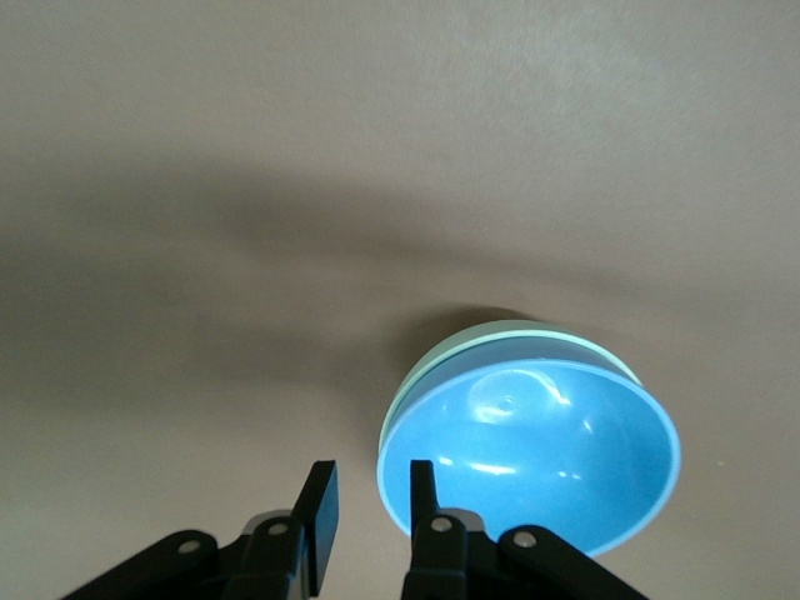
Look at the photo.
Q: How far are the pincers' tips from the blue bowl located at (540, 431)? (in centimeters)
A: 12.5
